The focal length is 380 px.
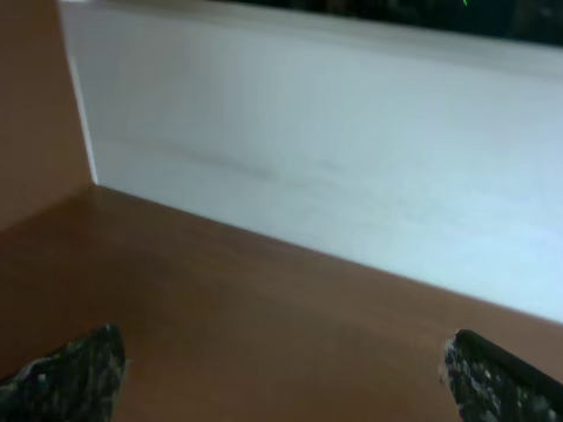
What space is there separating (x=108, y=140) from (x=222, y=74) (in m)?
0.318

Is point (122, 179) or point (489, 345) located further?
point (122, 179)

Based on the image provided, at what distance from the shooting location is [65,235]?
697 millimetres

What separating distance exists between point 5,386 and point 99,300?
562 millimetres

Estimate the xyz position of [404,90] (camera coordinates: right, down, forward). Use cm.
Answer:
(17.6, -17.2, 53.9)

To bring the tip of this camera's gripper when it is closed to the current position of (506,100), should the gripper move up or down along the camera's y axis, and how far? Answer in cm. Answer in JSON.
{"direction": "up", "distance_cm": 18.2}

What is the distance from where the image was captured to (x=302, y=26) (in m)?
0.553

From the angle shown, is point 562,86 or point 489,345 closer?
point 489,345

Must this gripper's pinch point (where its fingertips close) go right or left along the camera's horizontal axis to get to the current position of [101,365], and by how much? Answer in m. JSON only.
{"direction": "left", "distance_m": 0.041}

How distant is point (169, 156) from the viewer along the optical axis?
2.490 ft

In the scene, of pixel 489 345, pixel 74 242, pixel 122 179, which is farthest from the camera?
pixel 122 179

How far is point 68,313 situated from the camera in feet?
1.780

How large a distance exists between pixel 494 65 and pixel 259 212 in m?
0.451

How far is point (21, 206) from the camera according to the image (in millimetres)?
713

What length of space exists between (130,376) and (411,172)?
0.482m

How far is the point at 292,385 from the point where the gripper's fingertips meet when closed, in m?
0.421

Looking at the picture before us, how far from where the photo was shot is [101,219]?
0.752 meters

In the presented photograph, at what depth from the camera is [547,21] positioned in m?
0.502

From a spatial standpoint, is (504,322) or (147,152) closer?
(504,322)

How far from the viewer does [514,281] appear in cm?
60.4

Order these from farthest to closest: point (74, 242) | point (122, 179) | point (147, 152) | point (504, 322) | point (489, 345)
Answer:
point (122, 179) > point (147, 152) > point (74, 242) > point (504, 322) > point (489, 345)

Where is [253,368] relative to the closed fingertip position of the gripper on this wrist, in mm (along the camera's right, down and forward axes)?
(-38, 169, 394)

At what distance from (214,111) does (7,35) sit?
338 mm

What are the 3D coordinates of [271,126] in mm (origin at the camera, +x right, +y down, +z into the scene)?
(-16, -144, 645)

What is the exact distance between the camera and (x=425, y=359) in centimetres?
52.1

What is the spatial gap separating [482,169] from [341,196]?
8.74 inches

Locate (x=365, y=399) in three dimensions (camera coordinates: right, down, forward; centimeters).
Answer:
(10.3, 23.2, 46.3)
